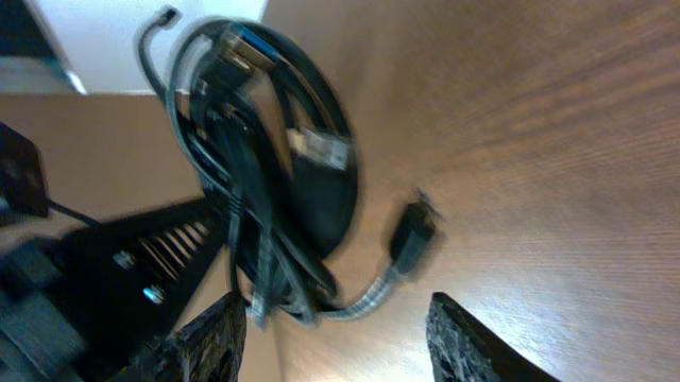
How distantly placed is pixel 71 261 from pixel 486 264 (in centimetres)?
25.2

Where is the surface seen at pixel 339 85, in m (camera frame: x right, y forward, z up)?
(0.003, 0.429, 0.130)

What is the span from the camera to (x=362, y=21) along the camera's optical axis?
1.203ft

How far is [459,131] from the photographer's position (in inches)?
10.44

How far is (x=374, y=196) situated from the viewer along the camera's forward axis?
1.262 ft

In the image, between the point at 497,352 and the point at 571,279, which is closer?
the point at 497,352

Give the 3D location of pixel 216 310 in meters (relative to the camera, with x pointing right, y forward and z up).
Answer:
(-0.028, 0.079, -0.028)

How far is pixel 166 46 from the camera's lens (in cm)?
70.8

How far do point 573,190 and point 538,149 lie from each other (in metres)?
0.032

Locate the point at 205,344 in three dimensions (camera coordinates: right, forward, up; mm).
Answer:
(-27, 69, -31)

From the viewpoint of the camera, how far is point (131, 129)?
32.97 inches

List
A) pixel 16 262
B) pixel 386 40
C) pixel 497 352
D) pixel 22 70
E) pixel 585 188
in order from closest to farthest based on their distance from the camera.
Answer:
pixel 497 352
pixel 16 262
pixel 585 188
pixel 386 40
pixel 22 70

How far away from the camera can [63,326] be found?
0.124 metres

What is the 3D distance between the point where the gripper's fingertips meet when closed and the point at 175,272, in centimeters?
10.6

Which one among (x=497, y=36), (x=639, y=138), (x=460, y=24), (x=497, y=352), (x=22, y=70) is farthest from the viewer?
(x=22, y=70)

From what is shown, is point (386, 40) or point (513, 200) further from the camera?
point (386, 40)

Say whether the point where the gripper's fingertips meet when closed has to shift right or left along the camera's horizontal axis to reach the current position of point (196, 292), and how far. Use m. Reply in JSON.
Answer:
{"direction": "left", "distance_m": 0.069}

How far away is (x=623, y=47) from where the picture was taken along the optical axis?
167mm

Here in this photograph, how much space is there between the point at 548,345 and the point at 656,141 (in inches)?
5.41

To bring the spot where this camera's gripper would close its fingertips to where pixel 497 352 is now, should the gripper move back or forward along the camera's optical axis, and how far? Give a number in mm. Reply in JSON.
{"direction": "back", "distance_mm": 32}

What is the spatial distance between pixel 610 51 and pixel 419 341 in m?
0.285

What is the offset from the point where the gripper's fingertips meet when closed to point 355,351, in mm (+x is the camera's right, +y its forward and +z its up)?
(25, 381, -190)

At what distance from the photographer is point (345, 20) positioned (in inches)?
15.66

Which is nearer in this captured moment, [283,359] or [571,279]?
[571,279]

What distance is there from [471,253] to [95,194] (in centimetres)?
83.1

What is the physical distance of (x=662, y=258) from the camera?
16.3cm

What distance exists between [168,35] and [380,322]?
664 millimetres
